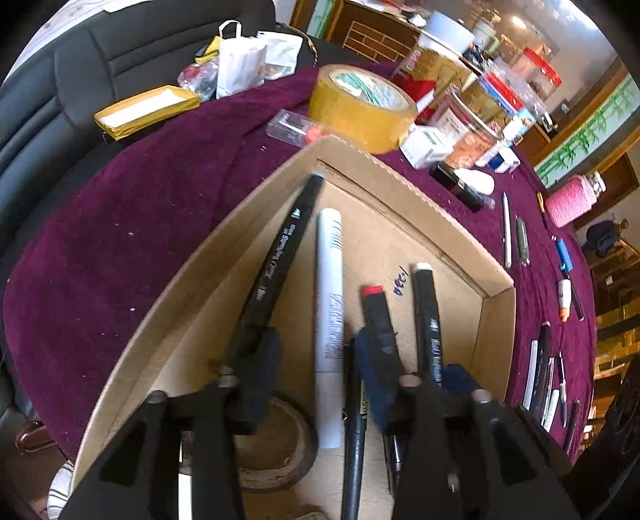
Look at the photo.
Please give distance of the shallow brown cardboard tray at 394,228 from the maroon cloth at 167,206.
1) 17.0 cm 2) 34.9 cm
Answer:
1) 17.0 cm
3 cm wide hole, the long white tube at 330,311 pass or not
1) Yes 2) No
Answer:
1) Yes
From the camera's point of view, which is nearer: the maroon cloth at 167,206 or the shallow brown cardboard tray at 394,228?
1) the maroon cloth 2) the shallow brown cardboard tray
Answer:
1) the maroon cloth
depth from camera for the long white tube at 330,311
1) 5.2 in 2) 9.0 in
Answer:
1) 5.2 in
